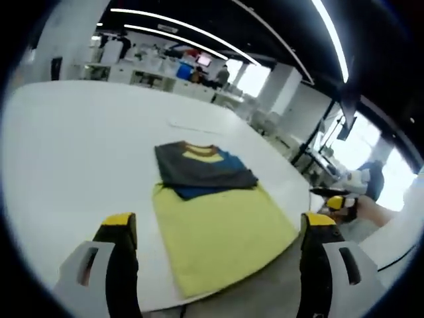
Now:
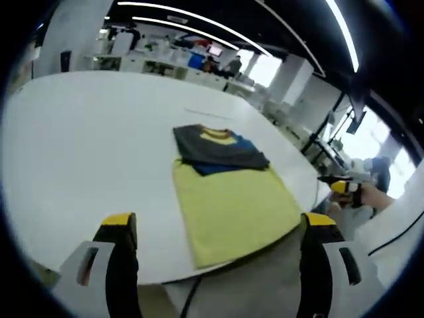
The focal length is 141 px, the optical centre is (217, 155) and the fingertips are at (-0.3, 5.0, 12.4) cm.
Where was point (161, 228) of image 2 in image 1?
[142, 259]
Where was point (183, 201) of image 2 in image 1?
[165, 230]
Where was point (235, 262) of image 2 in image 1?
[223, 289]
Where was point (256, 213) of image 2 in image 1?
[244, 238]
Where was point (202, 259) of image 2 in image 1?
[187, 289]
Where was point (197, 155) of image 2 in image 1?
[179, 177]
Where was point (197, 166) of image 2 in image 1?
[179, 190]
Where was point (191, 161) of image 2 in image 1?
[172, 184]
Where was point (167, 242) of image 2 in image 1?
[149, 272]
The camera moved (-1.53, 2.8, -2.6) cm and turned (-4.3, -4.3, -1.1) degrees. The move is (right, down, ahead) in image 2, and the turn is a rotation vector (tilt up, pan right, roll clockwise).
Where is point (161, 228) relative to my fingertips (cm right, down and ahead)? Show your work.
Same point in image 1: (142, 259)
Lens distortion: too large to triangulate
Depth by eye ≈ 20.0 cm
Right of the camera ≈ -9.5 cm
Down from the camera ≈ 12.3 cm
From the fingertips = (right, down, depth) - fingertips = (-9.5, 12.3, 20.0) - (-0.3, 5.0, 12.4) = (-9.2, 7.3, 7.6) cm
Between the fingers? no
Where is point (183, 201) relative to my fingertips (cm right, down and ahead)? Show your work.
Same point in image 1: (165, 230)
Lens distortion: too large to triangulate
Depth by eye ≈ 25.6 cm
Right of the camera ≈ -6.5 cm
Down from the camera ≈ 8.9 cm
From the fingertips = (right, down, depth) - fingertips = (-6.5, 8.9, 25.6) - (-0.3, 5.0, 12.4) = (-6.2, 3.9, 13.2) cm
Between the fingers? no
